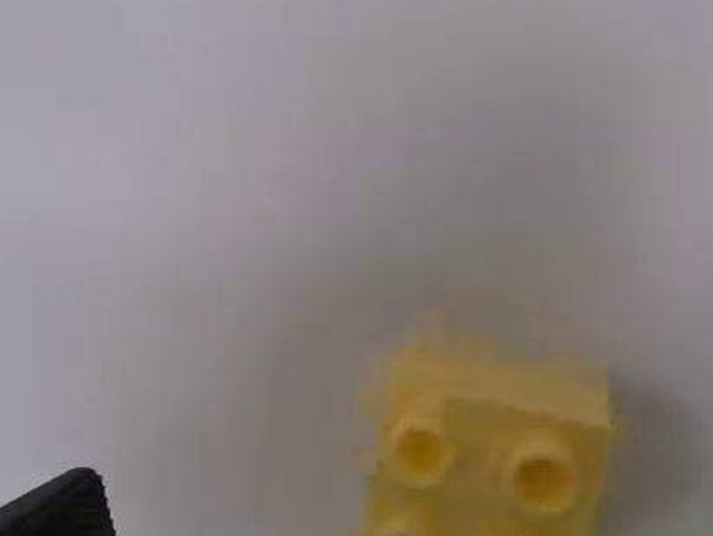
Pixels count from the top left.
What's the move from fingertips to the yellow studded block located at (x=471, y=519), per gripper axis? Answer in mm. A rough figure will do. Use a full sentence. The yellow studded block located at (x=471, y=519) is 5 millimetres to the right, 2 millimetres down and 1 millimetre back.
